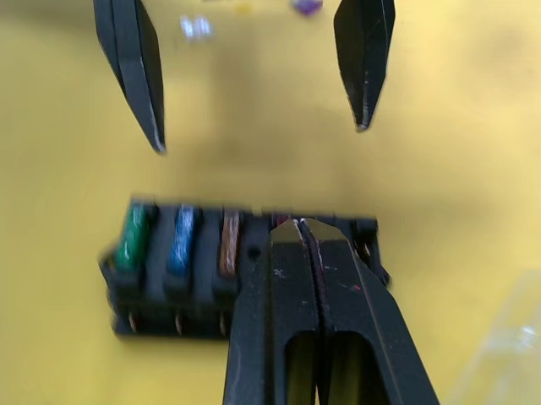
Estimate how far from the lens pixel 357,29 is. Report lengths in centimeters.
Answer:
12.0 cm.
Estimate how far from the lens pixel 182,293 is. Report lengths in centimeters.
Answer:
11.2 cm.
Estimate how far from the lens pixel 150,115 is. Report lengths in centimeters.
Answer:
11.6 cm.
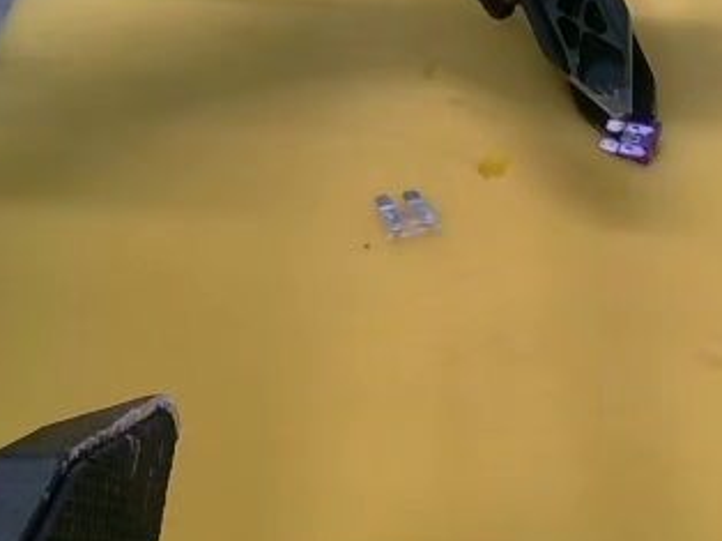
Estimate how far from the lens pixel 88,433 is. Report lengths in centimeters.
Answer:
8.3 cm.
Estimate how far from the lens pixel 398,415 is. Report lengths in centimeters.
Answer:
24.1 cm.
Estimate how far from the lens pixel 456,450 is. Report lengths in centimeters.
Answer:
23.5 cm.
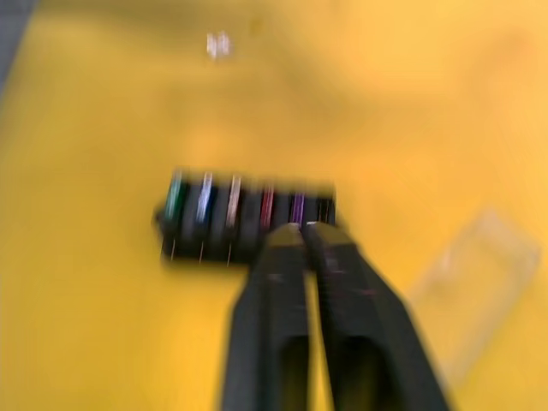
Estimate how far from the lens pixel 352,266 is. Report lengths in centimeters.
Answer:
7.2 cm.
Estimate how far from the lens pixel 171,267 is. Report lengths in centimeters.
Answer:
18.5 cm.
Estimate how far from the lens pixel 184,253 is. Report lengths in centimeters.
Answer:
18.2 cm.
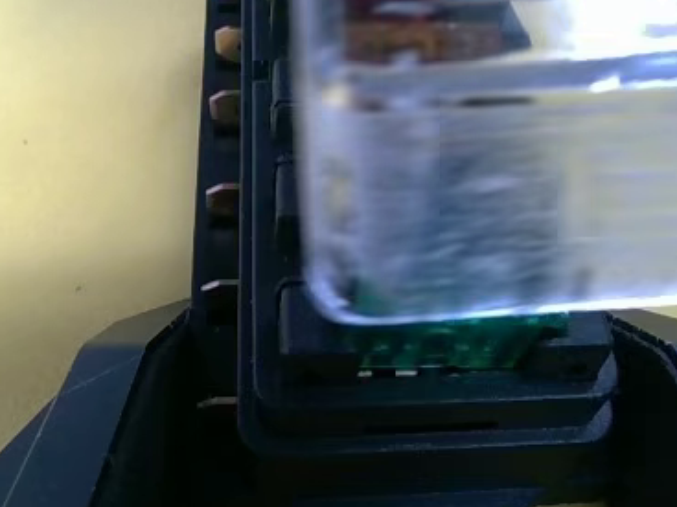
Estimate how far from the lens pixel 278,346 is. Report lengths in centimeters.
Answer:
7.1 cm.
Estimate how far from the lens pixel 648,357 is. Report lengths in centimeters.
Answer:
7.5 cm.
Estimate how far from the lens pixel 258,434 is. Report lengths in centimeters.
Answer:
7.1 cm.
